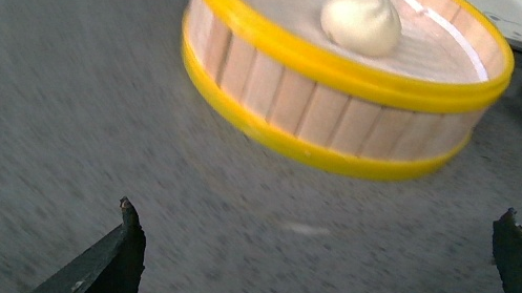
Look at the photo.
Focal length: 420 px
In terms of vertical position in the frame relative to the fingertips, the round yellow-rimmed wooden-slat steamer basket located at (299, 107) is further up.
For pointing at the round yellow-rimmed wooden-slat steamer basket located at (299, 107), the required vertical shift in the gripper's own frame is down.
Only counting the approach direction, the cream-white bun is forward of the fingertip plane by 7.9 in.
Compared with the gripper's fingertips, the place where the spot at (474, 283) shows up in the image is lower.
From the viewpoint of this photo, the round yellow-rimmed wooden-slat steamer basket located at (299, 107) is 8.4 in away.
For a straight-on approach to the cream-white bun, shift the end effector 1.9 in right and 0.1 in up.
